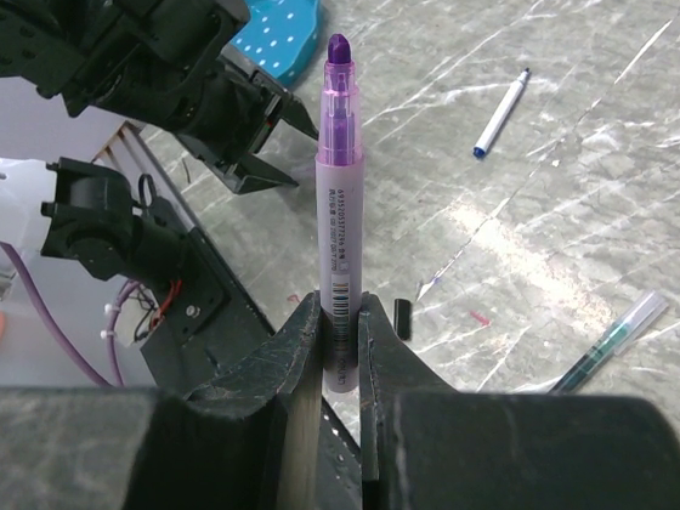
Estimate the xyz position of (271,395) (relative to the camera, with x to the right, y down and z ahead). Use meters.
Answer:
(-0.011, 0.022, 0.074)

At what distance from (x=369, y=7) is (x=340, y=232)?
0.50m

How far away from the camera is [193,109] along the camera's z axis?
14.06 inches

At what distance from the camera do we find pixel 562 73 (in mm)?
374

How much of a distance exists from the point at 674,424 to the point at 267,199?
0.39 meters

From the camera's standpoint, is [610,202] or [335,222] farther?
[610,202]

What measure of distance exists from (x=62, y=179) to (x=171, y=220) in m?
0.15

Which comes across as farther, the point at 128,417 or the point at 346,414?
the point at 346,414

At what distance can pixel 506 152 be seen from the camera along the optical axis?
0.38 metres

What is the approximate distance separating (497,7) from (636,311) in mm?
305

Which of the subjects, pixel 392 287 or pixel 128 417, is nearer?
pixel 128 417

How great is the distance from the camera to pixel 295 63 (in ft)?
1.73

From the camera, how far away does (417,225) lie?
39.4cm

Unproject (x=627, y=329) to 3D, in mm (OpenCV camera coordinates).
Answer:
(176, 46, 284)

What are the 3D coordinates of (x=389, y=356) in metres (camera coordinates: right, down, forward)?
(0.010, 0.020, 0.093)

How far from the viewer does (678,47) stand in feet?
1.09

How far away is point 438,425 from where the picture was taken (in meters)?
0.03

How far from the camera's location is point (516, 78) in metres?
0.40

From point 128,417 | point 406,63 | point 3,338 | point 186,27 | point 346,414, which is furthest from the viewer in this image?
point 3,338

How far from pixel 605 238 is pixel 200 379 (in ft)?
1.18

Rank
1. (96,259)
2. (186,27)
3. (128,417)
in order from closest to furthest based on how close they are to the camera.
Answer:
1. (128,417)
2. (186,27)
3. (96,259)

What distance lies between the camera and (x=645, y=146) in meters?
0.32

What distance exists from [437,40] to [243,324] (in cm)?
33.0
